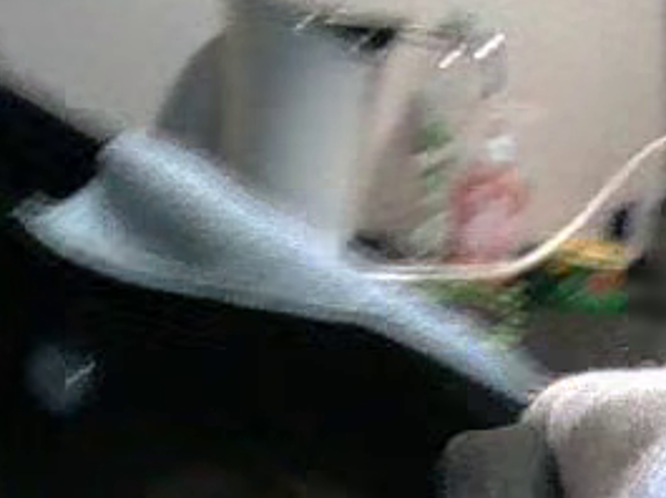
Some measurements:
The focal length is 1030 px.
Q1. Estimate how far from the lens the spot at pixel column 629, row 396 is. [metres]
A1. Approximately 0.082m.

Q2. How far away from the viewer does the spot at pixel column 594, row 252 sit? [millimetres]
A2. Maybe 1099mm.

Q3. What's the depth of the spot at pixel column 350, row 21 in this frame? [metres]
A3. Somewhere near 0.862m.

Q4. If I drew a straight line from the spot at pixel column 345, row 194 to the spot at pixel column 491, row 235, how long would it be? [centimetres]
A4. It comes to 22.7cm.

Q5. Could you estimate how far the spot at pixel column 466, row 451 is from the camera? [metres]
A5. About 0.095m.

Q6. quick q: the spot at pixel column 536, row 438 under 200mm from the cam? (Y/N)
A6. Y

